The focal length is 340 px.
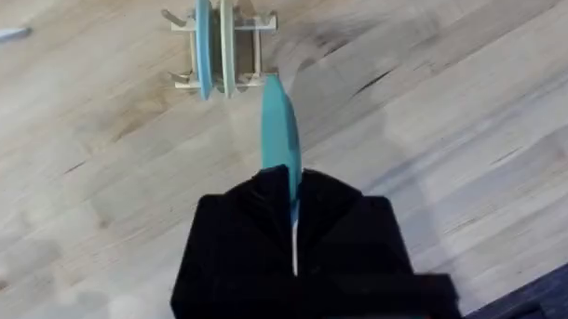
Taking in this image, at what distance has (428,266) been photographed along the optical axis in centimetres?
46.4

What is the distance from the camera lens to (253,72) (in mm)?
423

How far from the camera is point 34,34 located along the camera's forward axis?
429 mm

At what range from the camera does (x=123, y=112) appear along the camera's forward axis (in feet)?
1.450

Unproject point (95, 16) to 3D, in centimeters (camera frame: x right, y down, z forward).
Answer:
(-23.5, -17.9, 42.4)

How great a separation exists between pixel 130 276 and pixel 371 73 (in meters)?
0.424

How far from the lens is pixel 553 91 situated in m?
0.424

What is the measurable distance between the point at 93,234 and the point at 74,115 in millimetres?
161

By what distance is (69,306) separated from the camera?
0.486 meters

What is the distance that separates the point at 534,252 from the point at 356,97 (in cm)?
32.3

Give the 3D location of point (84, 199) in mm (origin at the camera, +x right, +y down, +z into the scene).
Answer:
(-266, 53, 461)

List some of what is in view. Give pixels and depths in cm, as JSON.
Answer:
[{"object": "blue-grey plate", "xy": [204, 39], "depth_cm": 31.3}, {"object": "cream plate", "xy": [226, 39], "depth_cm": 31.1}]

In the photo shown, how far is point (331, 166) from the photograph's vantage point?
0.446 meters

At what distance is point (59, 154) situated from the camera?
45.3 cm

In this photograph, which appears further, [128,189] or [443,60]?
[128,189]

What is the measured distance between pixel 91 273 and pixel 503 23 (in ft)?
2.072

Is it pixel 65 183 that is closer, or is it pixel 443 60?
pixel 443 60
